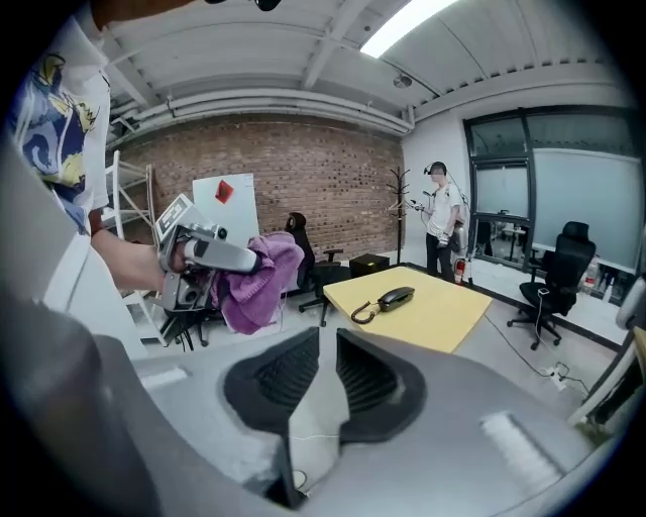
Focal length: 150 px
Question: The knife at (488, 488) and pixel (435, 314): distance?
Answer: I don't see the knife anywhere in the frame.

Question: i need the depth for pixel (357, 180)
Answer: Its depth is about 207 centimeters.

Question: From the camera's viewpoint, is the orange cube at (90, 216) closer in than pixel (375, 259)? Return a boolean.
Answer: I can't spot any orange cube.

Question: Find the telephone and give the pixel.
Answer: (396, 298)

